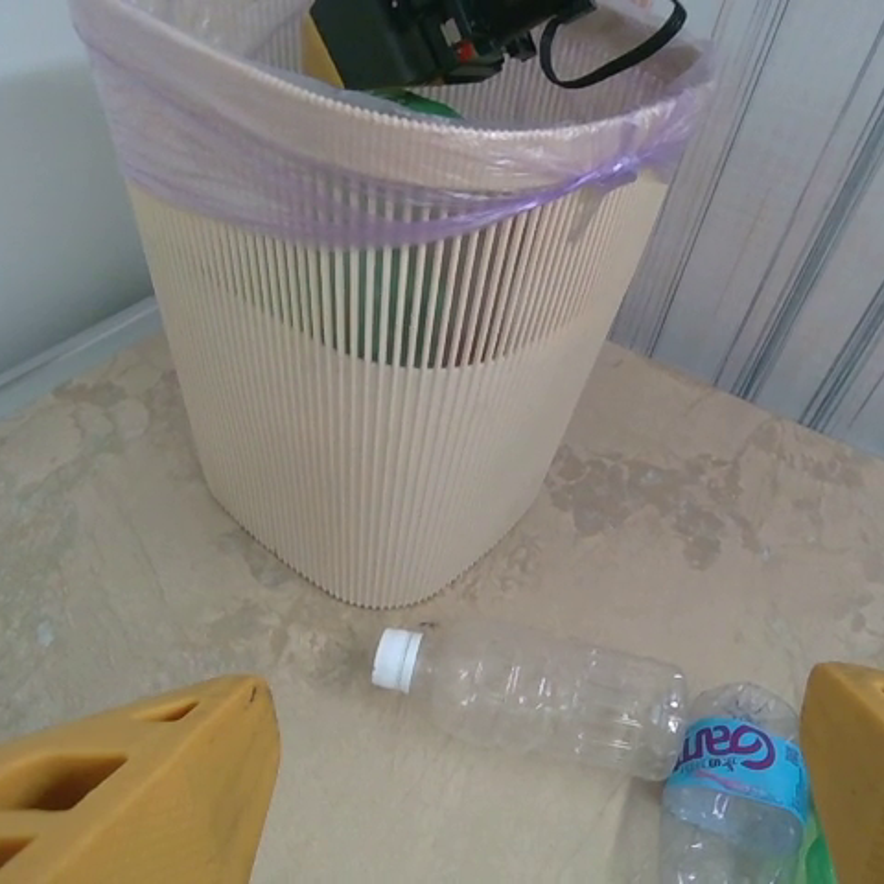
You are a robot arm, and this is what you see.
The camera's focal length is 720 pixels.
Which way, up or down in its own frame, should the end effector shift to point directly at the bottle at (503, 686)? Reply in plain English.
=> In gripper coordinates, the vertical direction toward the bottle at (503, 686) is down.
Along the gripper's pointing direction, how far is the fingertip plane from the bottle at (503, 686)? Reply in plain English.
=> The fingertips would come level with the bottle at (503, 686) after a forward move of 20.5 cm.
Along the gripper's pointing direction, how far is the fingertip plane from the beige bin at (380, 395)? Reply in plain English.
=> The fingertips would come level with the beige bin at (380, 395) after a forward move of 21.0 cm.
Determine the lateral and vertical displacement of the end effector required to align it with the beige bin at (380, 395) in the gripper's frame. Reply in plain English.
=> To line the gripper up with the beige bin at (380, 395) in its own frame, it should move 6.4 cm left and 4.5 cm down.
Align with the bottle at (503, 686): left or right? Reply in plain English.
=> Aligning the TCP with the bottle at (503, 686) requires a shift to the left.
